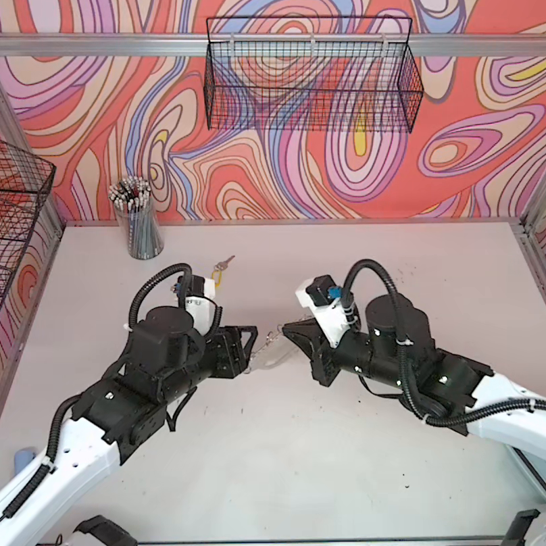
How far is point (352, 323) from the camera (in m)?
0.651
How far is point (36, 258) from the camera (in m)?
1.180
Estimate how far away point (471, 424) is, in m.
0.550
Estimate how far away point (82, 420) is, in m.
0.526
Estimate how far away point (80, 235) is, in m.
1.257
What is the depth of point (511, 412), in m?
0.520
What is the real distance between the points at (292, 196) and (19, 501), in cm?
91.9
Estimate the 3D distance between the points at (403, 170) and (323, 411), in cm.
60.7
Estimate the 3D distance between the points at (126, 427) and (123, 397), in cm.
4.0
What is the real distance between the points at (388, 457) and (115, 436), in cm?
53.6
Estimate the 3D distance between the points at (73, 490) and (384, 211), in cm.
98.8
